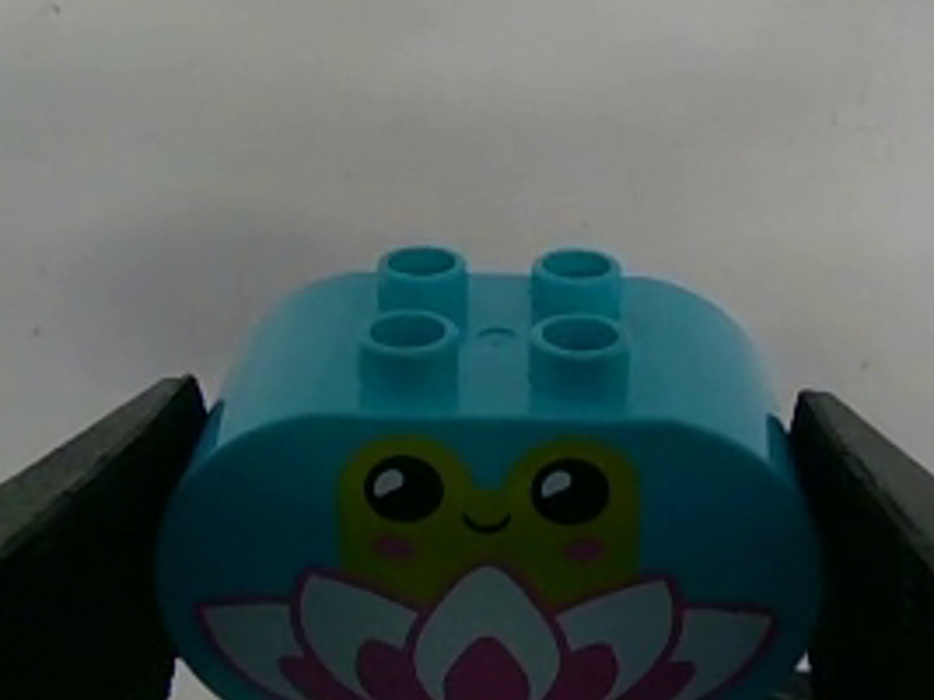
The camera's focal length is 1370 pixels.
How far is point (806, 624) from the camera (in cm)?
12.7
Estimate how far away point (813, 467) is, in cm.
13.6
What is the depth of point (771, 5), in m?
0.396
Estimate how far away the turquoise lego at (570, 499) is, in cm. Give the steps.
Physical span: about 5.6 cm
Endpoints: (177, 494), (803, 502)
Span in pixels = sqrt((803 - 177)^2 + (502 - 494)^2) = 626 px
Distance from the camera = focal length * physical span / span in pixels = 1370 * 5.6 / 626 = 12.3 cm
